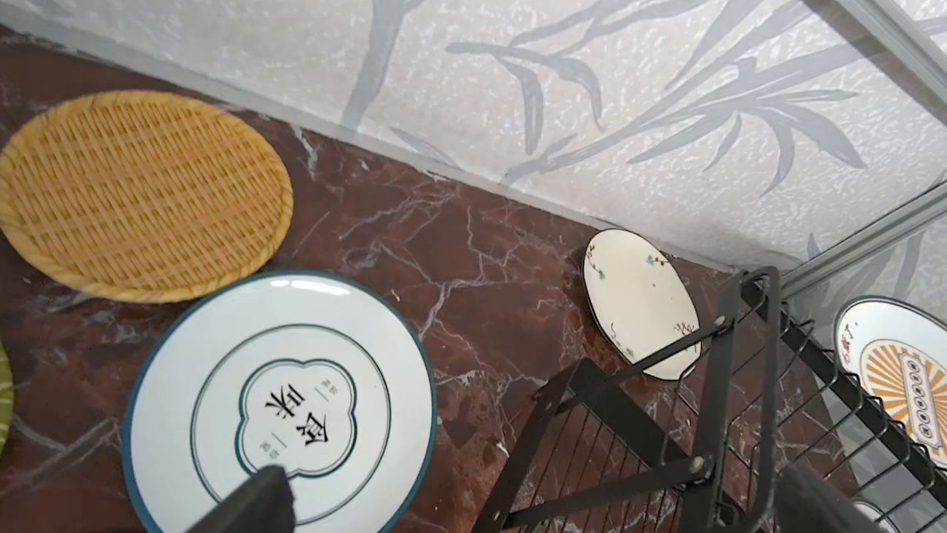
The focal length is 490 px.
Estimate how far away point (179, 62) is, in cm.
47.5
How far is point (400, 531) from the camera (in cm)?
36.1
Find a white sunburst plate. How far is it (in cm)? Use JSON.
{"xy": [932, 378], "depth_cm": 50.6}
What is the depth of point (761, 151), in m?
0.666
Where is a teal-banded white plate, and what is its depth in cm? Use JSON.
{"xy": [287, 375], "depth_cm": 36.7}
